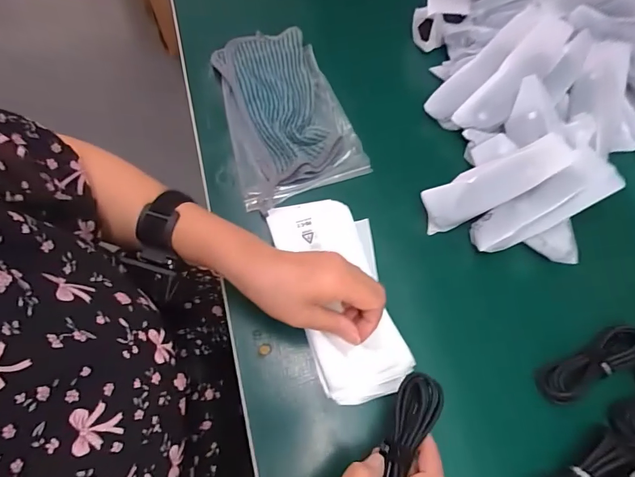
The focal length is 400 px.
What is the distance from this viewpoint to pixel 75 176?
32.0 centimetres

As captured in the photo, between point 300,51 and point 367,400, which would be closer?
point 367,400

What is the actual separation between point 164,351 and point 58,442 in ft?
0.27

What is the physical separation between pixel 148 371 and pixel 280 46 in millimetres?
424

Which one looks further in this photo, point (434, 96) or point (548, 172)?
point (434, 96)

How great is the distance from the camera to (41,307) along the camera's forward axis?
22.0cm

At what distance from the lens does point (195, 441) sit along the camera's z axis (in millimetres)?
365

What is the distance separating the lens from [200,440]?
369 millimetres

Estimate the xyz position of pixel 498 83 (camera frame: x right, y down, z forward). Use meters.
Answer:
(0.200, -0.172, 0.447)

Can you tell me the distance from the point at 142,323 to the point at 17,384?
0.281ft

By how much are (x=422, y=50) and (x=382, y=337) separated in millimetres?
389

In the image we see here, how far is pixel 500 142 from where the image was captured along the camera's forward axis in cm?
44.1

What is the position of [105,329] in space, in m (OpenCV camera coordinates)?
(-0.130, 0.055, 0.246)

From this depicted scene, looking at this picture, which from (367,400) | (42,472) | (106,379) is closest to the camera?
(42,472)

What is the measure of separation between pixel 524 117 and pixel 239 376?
40.3cm

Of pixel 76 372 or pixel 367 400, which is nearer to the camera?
pixel 76 372

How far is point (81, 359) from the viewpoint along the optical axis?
22.4cm

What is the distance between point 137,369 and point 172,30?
1402mm

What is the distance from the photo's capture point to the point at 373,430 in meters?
0.37

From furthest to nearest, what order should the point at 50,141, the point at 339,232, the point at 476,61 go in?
1. the point at 476,61
2. the point at 339,232
3. the point at 50,141

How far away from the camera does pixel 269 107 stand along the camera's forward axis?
0.49 meters

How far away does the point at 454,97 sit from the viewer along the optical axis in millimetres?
483

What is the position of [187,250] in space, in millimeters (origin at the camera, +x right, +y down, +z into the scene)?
(-112, 10, 349)
